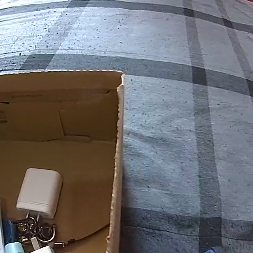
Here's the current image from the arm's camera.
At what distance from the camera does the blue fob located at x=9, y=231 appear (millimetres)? The distance between the lens and the blue fob located at x=9, y=231 is 225 millimetres.
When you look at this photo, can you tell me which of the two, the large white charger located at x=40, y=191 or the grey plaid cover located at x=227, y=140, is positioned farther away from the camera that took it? Comparing the large white charger located at x=40, y=191 with the grey plaid cover located at x=227, y=140, the object at greater depth is the grey plaid cover.
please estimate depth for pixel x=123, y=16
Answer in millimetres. Along the camera's viewing axis, pixel x=123, y=16 is 591 millimetres out.
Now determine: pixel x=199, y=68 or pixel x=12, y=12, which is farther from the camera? Comparing pixel x=199, y=68 with pixel x=12, y=12, the object at greater depth is pixel x=12, y=12.
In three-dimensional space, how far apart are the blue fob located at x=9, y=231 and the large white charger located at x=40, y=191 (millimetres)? The distance separating the blue fob located at x=9, y=231 and the large white charger located at x=40, y=191 is roughly 57 millimetres.
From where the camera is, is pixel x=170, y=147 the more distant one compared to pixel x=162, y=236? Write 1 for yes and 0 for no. 1
